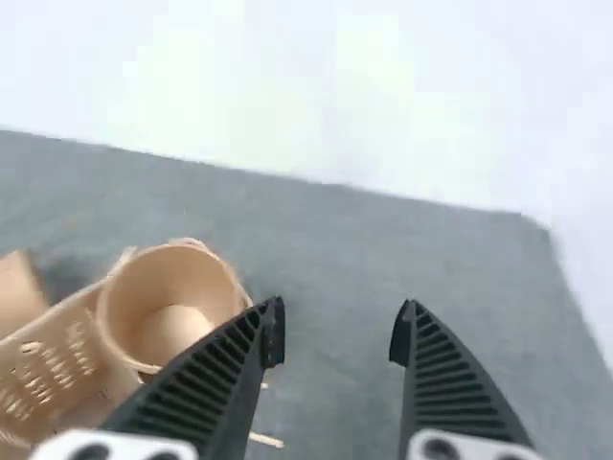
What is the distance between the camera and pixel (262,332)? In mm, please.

118 mm

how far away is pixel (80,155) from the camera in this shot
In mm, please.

544 mm

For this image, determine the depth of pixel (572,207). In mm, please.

584 mm

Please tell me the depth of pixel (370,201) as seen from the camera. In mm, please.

556 mm

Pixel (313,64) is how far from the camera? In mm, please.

515 mm

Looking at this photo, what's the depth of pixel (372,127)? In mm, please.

571 mm

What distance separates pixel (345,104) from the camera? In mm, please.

551 mm

